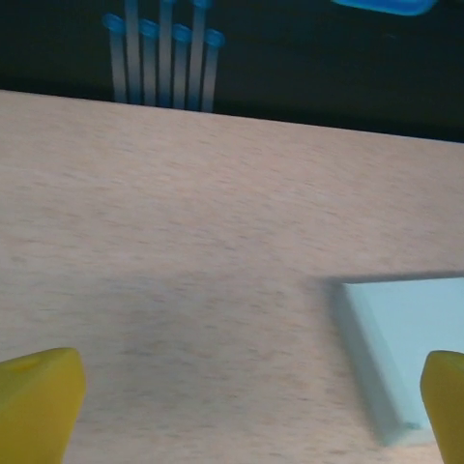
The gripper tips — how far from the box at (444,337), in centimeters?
approx. 22.5 centimeters
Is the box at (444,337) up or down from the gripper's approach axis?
down
